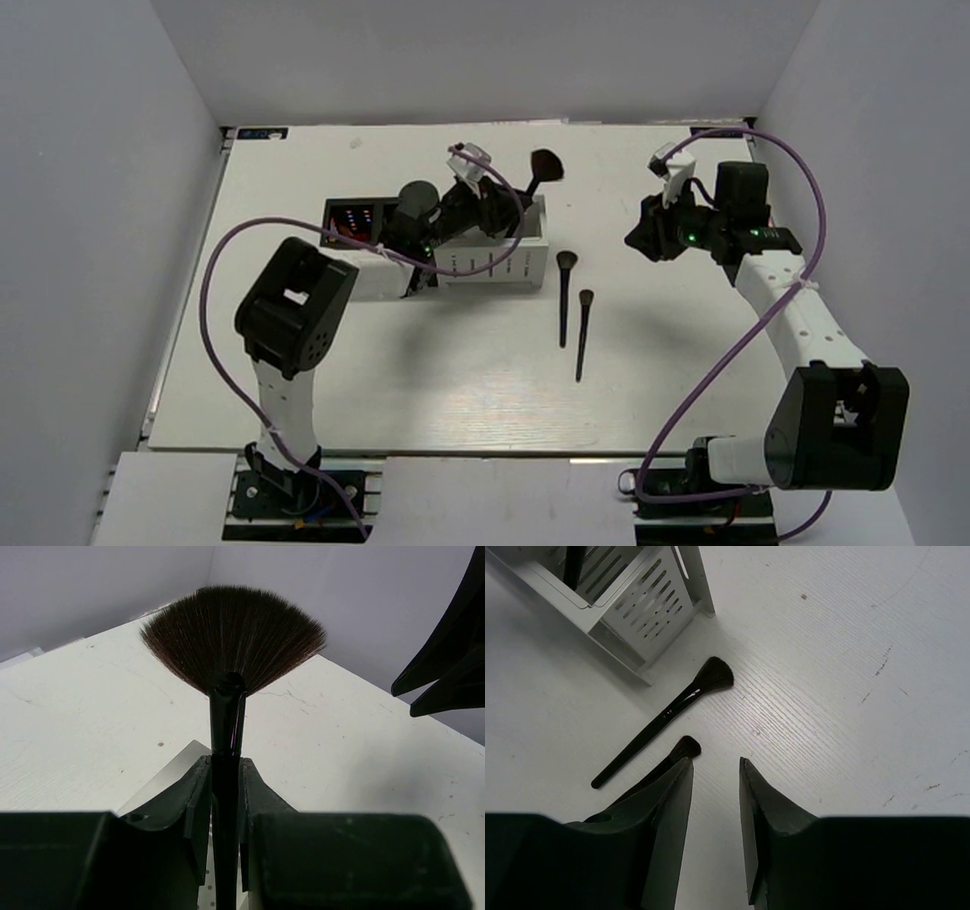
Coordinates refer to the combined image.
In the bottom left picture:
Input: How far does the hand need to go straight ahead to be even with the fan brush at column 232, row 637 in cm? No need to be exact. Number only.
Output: 3
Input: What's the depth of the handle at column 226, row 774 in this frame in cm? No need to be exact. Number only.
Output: 13
